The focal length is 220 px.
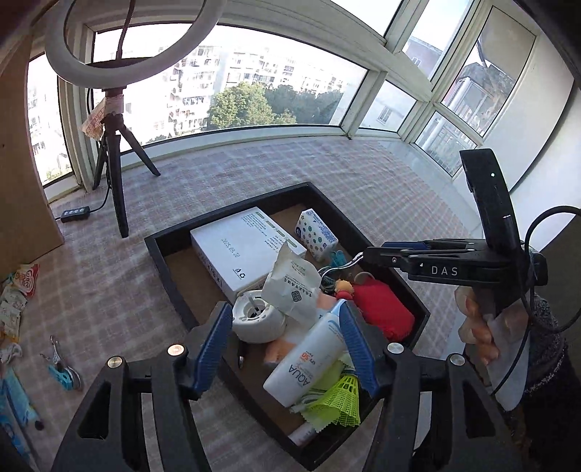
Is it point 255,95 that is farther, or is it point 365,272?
point 255,95

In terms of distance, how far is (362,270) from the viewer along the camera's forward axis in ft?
1.311

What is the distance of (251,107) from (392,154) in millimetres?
716

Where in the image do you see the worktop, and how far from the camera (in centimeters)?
(109, 269), 25.0 centimeters

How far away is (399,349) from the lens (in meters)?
0.072

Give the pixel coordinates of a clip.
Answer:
(65, 370)

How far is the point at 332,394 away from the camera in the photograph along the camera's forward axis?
0.657 ft

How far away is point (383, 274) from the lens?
0.370 meters

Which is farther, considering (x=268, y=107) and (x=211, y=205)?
(x=268, y=107)

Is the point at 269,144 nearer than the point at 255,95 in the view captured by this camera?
No

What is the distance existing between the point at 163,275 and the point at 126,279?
8.5 centimetres

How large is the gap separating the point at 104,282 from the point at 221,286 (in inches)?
7.12

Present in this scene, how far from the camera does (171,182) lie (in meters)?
0.385

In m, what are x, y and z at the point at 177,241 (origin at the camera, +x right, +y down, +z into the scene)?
(-0.156, -0.006, 0.292)

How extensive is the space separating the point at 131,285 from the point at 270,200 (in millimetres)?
262

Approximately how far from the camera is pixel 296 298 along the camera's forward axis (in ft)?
0.781

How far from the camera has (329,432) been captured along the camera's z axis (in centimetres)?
20.3

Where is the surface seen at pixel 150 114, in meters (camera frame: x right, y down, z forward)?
(-0.287, -0.276, 0.341)

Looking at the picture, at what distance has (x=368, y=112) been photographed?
839 mm
